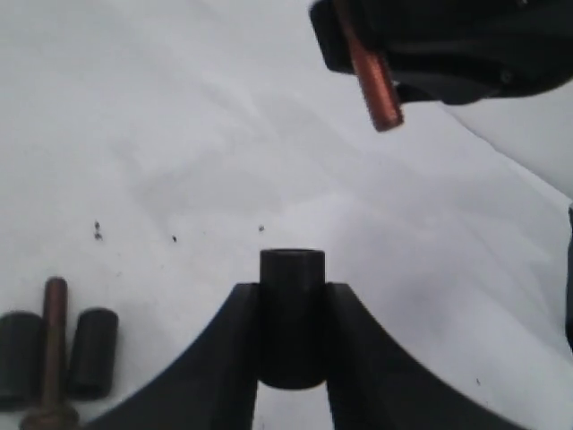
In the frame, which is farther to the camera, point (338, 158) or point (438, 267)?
point (338, 158)

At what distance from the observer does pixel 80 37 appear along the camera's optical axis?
0.425 meters

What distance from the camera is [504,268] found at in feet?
1.449

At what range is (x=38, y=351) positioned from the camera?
195 mm

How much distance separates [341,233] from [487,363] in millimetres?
143

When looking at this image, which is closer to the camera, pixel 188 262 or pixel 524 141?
pixel 188 262

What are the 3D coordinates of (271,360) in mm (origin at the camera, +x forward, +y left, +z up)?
(100, 3, -37)

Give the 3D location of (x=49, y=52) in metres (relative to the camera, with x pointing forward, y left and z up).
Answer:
(0.387, 0.206, 0.124)

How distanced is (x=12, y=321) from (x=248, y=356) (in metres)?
0.156

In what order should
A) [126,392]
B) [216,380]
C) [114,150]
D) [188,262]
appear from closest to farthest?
1. [216,380]
2. [126,392]
3. [188,262]
4. [114,150]

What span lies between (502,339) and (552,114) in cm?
38.3

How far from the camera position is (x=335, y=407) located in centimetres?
10.0

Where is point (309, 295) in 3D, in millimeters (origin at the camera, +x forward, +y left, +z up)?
(102, -5, -23)

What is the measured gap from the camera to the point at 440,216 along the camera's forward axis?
46.5cm

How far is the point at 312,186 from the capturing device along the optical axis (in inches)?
15.97

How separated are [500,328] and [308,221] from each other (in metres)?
0.180

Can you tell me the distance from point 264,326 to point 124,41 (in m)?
0.430

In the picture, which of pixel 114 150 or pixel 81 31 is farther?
pixel 81 31

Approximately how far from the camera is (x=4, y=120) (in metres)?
0.305

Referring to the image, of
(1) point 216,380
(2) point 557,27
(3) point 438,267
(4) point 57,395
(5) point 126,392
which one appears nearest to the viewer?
(1) point 216,380

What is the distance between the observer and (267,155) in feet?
1.353

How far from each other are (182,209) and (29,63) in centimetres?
18.6

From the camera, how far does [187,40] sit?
1.649ft
